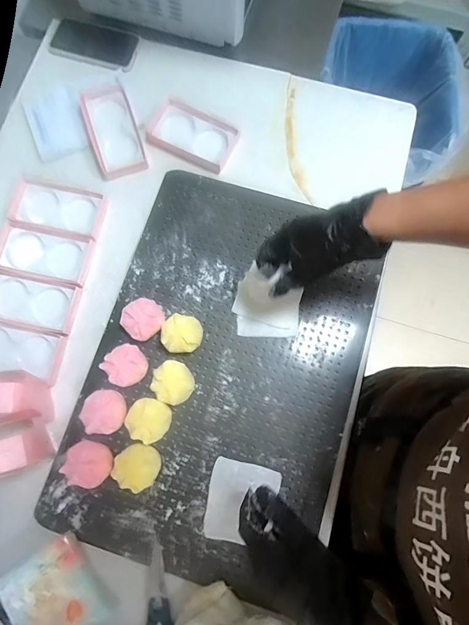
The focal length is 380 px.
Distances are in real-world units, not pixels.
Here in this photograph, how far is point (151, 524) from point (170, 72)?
28.61 inches

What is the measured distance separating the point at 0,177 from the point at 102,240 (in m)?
0.218

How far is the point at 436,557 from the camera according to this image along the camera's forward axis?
27.3cm

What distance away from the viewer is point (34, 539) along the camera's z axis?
570 millimetres

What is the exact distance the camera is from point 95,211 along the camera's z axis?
625 mm

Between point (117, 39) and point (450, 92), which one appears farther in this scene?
point (450, 92)

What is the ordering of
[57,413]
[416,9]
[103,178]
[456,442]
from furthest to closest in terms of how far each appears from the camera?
[416,9] > [103,178] > [57,413] > [456,442]

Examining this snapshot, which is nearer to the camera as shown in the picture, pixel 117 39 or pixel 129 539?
pixel 129 539

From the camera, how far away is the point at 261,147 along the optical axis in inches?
25.96

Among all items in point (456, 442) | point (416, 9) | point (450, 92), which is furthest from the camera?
point (416, 9)

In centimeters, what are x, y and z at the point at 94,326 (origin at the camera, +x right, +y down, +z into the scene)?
(-22.5, 2.2, 60.3)

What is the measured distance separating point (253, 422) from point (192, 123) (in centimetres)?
51.0

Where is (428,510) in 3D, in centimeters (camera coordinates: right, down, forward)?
(15.0, 15.2, 29.0)

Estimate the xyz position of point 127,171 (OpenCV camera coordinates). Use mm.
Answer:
(-181, -239, 638)

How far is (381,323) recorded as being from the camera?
56.68 inches

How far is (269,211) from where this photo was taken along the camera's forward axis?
2.109ft

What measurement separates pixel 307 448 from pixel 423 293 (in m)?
1.168

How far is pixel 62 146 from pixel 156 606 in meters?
0.730

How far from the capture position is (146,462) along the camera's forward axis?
52.8 centimetres

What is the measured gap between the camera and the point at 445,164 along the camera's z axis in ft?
3.407

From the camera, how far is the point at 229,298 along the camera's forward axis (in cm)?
60.9

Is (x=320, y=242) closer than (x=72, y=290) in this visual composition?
Yes

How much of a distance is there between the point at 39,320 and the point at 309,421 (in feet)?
1.466
